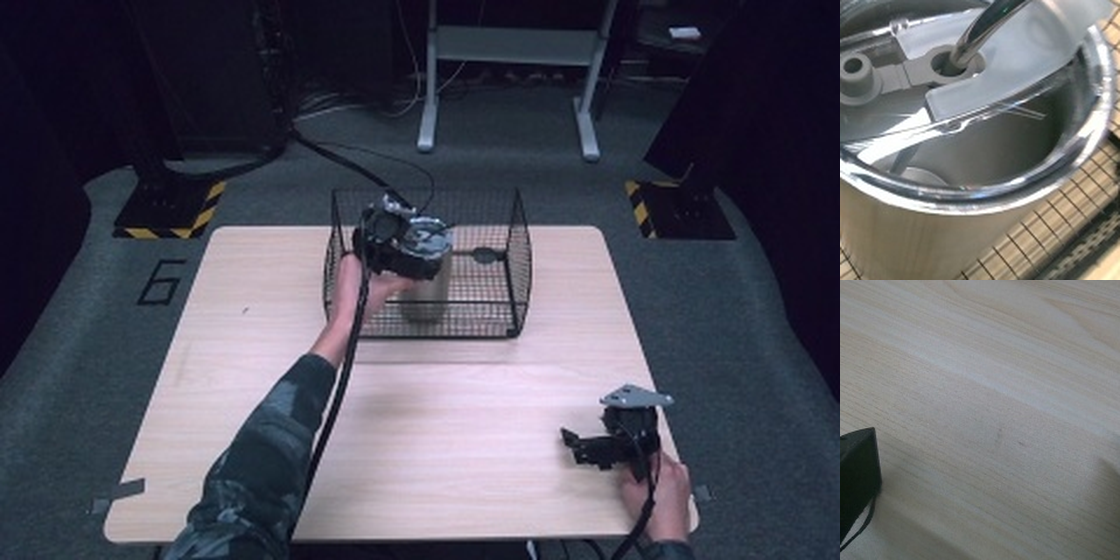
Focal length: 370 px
Tell me the distance between point (1088, 220) and point (1054, 217). I need it in inches.
Roughly 0.9 in
What's the distance from my viewpoint to point (1074, 245) (inches)?
Roughly 10.0 in
How far off is point (1054, 217) from whoever took this picture (inches)?
Roughly 10.4 in
Tell me how far it is between point (1074, 236) and point (994, 279). I need it in inches.
Roughly 2.4 in
Give an estimate of the distance between point (1074, 245) and point (1054, 243). I need it in inches.
Roughly 0.5 in
